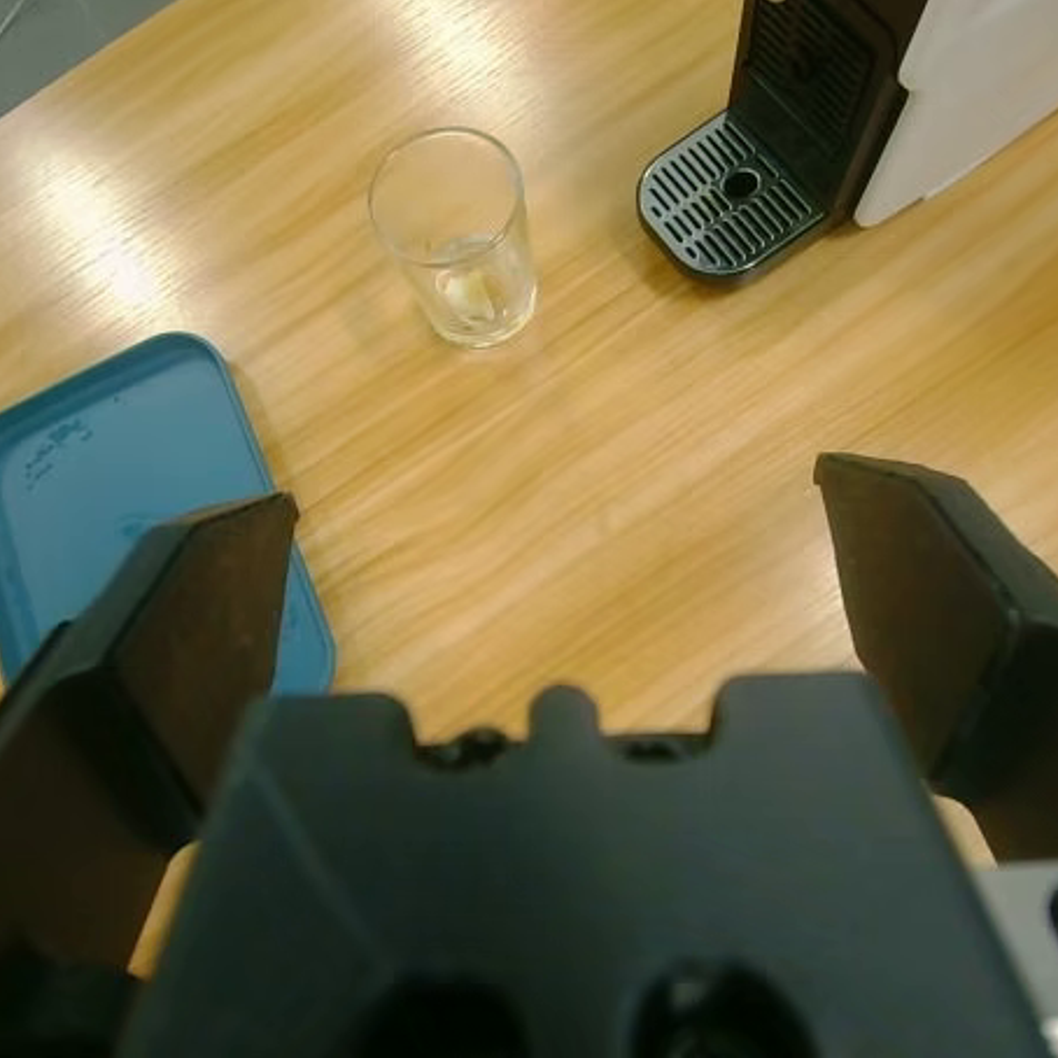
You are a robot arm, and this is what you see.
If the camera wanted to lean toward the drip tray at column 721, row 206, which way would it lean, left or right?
right
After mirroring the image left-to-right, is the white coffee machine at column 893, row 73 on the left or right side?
left
